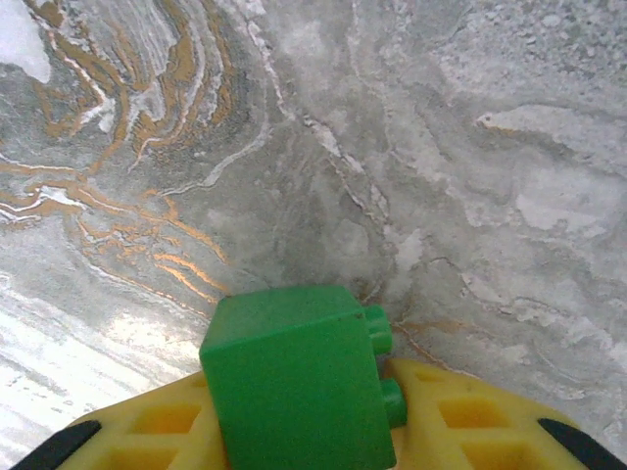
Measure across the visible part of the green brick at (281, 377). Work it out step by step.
Physical size ~ 3.2 cm
Edge pixels: (207, 377), (378, 377)
Size in the image = 378 - 207 = 171 px
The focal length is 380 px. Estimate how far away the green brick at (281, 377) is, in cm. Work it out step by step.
Distance = focal length * physical size / size in the image = 380 * 3.2 / 171 = 7.1 cm
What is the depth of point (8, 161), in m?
0.091
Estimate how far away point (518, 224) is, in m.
0.087
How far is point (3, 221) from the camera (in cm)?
9.4
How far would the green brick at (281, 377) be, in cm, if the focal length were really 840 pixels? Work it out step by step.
Distance = focal length * physical size / size in the image = 840 * 3.2 / 171 = 15.7 cm
